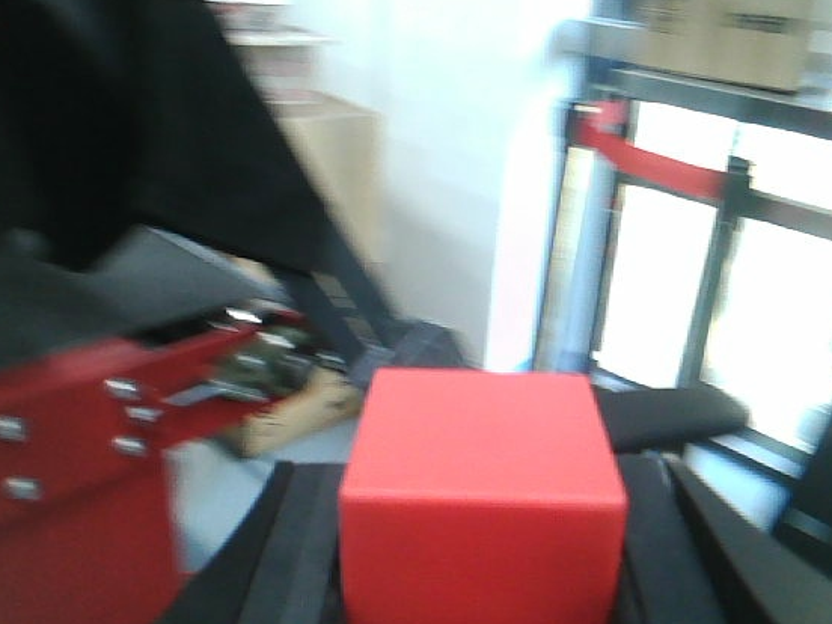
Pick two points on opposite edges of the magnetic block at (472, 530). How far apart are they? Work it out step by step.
Actual span ≈ 3.0 cm
Edge pixels: (341, 530), (623, 530)
Span in pixels = 623 − 341 = 282 px
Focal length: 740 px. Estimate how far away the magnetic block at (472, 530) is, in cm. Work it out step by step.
Distance from the camera = focal length × actual span ÷ span in pixels = 740 × 3.0 ÷ 282 = 7.9 cm
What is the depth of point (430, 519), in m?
0.08
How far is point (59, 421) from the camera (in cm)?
57.1
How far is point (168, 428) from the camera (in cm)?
73.3
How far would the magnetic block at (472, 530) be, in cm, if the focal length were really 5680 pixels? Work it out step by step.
Distance from the camera = focal length × actual span ÷ span in pixels = 5680 × 3.0 ÷ 282 = 60.4 cm
